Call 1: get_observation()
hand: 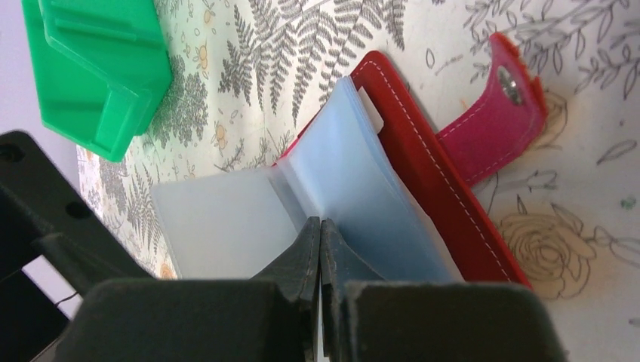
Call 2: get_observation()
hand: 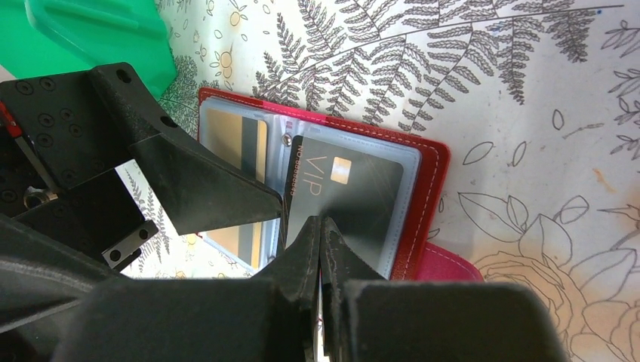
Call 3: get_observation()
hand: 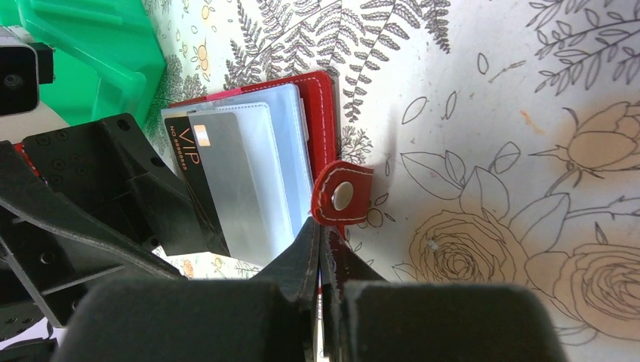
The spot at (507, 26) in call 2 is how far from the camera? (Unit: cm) 11.0
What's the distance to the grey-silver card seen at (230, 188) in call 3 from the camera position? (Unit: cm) 17.3
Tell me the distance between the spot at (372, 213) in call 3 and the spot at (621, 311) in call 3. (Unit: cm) 8.0
